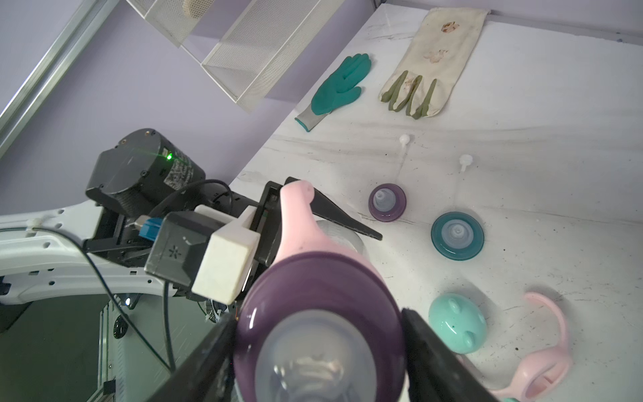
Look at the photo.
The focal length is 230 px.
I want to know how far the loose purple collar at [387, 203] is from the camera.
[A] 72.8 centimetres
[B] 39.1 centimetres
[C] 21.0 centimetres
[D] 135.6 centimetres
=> B
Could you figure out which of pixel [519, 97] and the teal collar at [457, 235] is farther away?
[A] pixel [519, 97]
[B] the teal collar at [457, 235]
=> A
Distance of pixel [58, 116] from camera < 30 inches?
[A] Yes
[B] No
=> A
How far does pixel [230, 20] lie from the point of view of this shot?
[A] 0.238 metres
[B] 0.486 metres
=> B
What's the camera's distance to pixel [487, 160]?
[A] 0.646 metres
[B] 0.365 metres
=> B
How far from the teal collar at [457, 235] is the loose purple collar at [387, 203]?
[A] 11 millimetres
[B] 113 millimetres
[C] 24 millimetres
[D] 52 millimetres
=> B
